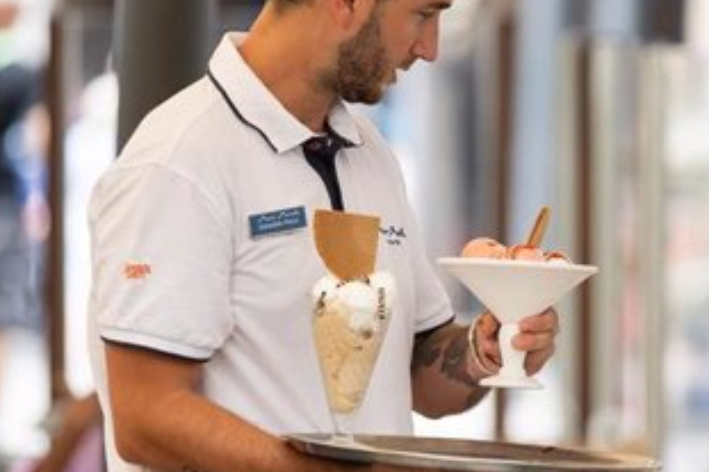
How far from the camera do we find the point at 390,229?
20.7 ft

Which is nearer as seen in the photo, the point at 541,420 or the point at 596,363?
the point at 596,363

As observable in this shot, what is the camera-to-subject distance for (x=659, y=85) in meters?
15.2

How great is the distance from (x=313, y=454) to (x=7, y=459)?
6666 millimetres

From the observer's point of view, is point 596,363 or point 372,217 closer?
point 372,217

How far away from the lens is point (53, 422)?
12.9 m

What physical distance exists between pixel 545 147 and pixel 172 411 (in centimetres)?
2050

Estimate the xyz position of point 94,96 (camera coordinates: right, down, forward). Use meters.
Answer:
(-0.69, -0.37, 14.08)

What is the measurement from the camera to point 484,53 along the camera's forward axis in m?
32.4

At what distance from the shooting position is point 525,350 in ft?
20.2

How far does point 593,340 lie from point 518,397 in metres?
9.26

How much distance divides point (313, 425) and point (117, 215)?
344mm

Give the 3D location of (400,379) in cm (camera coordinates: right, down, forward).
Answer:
(5, 17, 628)

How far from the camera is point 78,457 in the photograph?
39.6ft

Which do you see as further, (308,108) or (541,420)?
(541,420)

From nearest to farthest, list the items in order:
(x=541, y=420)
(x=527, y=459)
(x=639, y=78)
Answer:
1. (x=527, y=459)
2. (x=639, y=78)
3. (x=541, y=420)

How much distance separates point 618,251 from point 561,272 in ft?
31.4

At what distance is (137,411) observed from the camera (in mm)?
5831

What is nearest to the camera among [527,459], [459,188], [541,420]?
[527,459]

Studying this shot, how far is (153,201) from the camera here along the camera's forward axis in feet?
19.3

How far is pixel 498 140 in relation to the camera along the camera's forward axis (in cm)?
1688

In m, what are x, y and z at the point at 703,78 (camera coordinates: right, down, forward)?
(1.01, -0.45, 15.24)

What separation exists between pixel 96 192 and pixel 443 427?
1715 centimetres
